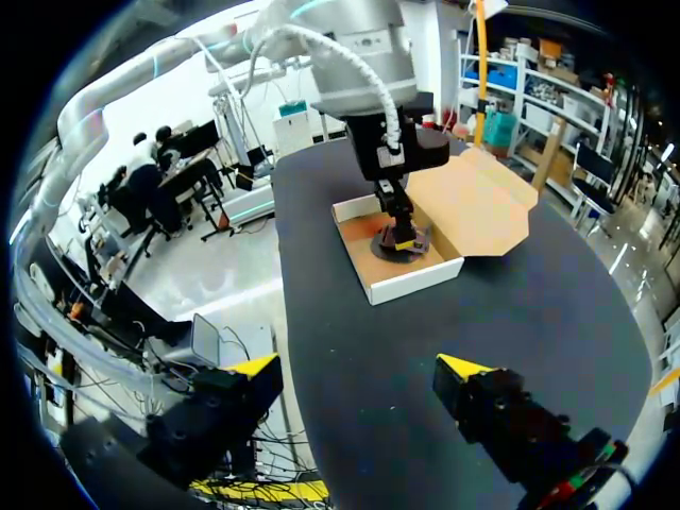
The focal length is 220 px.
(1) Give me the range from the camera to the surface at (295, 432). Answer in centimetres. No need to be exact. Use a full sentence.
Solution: The photo places the surface at (295, 432) at a depth of 73 cm.
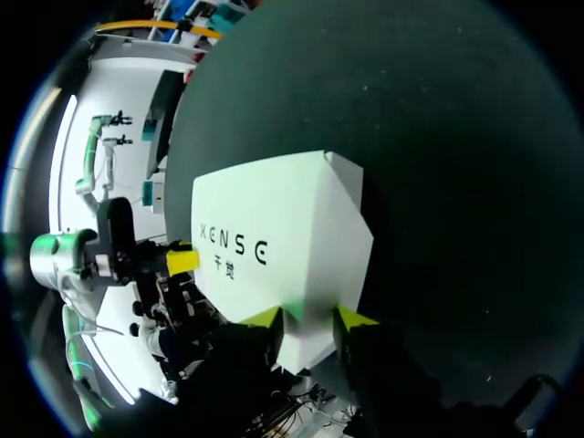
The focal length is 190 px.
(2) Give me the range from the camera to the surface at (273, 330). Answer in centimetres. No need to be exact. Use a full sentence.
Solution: The photo places the surface at (273, 330) at a depth of 8 cm.
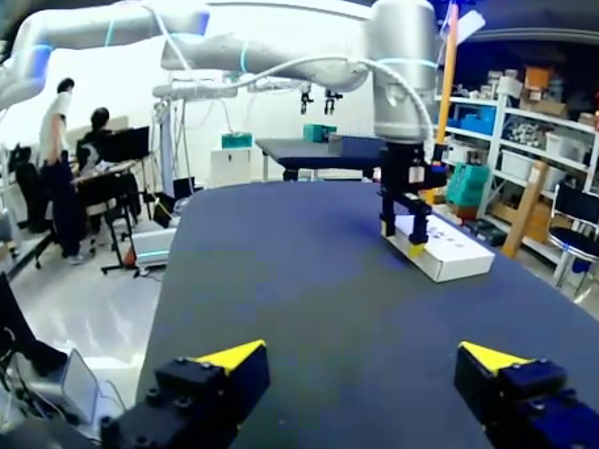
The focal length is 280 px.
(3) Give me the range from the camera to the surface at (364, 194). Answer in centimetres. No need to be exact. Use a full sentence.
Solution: The photo places the surface at (364, 194) at a depth of 88 cm.
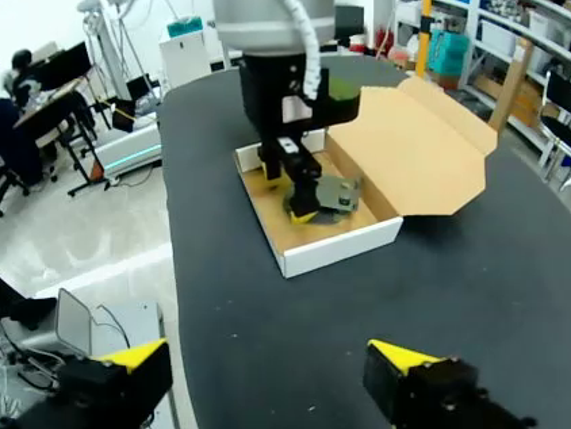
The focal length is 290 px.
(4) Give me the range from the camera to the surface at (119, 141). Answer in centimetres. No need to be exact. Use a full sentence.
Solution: The photo places the surface at (119, 141) at a depth of 147 cm.
